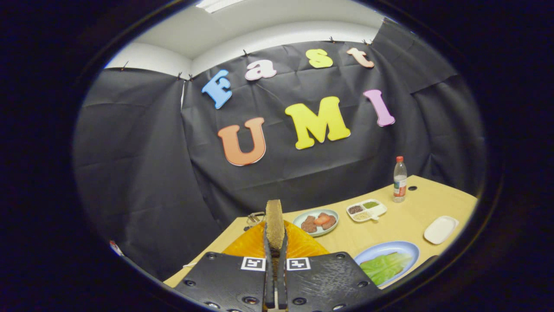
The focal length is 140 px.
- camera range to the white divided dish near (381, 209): 43.4 centimeters.
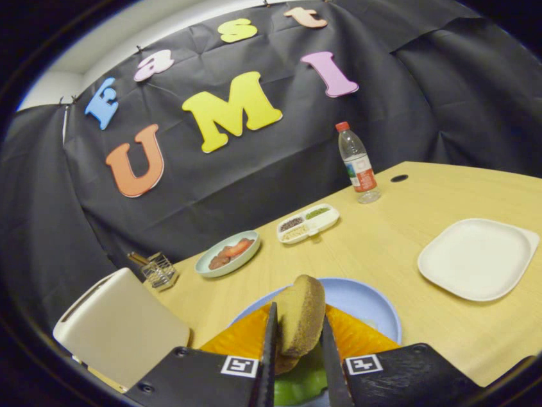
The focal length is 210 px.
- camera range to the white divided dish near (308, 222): 52.4 centimeters.
